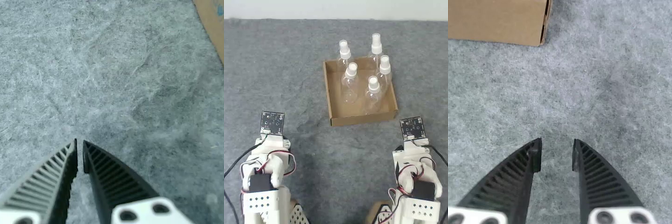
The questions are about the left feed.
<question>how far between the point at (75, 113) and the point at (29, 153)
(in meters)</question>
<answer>0.048 m or so.</answer>
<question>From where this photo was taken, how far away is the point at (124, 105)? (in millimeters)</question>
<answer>172 mm, roughly.</answer>
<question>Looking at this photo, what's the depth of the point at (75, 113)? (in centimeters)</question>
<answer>About 17.3 cm from the camera.</answer>
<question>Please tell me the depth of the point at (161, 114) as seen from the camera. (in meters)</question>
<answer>I'd say 0.167 m.</answer>
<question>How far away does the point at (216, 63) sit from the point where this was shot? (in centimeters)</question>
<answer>It's about 17.9 cm away.</answer>
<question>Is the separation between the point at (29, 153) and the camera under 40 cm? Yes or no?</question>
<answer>yes</answer>
